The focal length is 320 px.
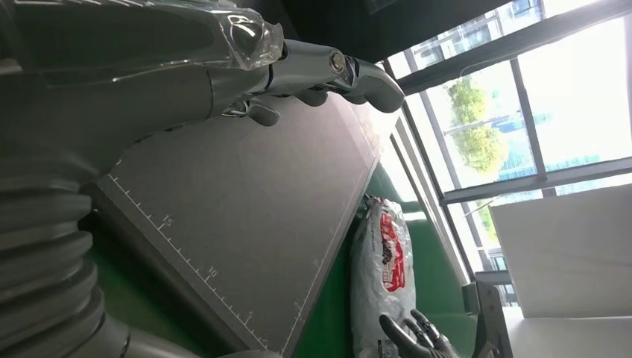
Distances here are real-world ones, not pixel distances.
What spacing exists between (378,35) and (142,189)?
31.0 centimetres

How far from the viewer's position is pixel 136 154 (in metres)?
0.201

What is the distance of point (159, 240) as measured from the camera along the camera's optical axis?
0.201 m

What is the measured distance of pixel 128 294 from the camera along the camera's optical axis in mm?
193

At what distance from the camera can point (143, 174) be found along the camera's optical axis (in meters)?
0.202

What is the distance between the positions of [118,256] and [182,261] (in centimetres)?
3.7

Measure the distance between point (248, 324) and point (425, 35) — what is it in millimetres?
336

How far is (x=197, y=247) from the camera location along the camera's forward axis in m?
0.222

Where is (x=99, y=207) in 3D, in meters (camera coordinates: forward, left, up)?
(0.180, 0.121, -0.015)

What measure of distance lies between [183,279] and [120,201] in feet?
0.208

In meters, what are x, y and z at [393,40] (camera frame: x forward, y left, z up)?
(0.373, -0.090, 0.163)

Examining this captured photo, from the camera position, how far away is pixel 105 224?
184 millimetres

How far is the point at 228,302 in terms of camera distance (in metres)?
0.233

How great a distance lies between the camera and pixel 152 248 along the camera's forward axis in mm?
197

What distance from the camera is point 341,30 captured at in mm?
383

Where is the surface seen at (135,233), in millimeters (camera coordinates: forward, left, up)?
(191, 107, -31)
